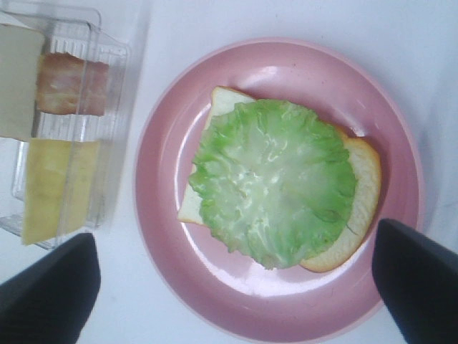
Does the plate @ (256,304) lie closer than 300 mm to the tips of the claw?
Yep
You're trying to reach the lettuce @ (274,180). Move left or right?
right
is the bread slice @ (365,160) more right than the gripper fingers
Yep
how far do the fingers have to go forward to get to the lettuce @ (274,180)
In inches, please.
4.6
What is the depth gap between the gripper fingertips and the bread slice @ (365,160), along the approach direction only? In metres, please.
0.104
